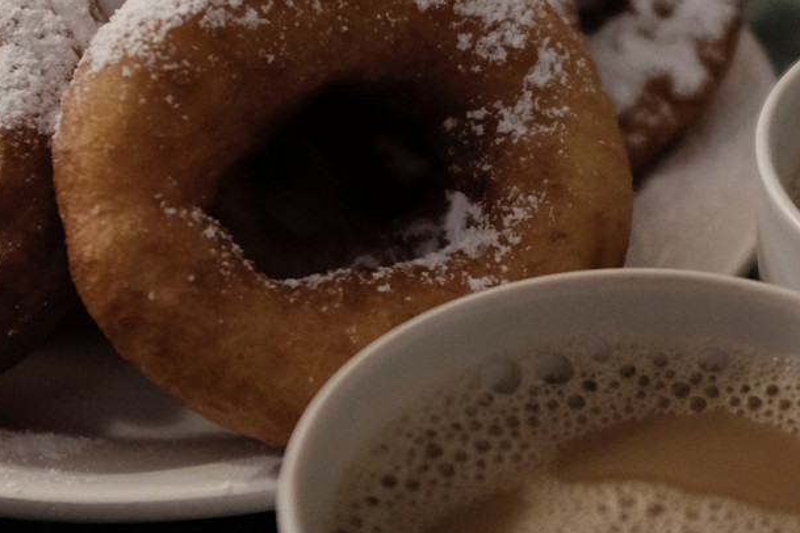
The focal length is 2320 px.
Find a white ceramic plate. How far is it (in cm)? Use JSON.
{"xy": [76, 372], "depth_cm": 39.7}
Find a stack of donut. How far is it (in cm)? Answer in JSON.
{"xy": [185, 22], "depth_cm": 36.7}
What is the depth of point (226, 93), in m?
0.37
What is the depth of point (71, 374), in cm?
39.6
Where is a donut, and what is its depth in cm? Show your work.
Position in the image: (269, 74)
Endpoints: (68, 242), (586, 59)
Apparent span = sqrt((586 - 68)^2 + (242 - 59)^2) = 549 px
Physical span ≈ 8.8 cm
Distance = focal length * physical span / apparent span = 2320 * 8.8 / 549 = 37.2 cm
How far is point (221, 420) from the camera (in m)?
0.36
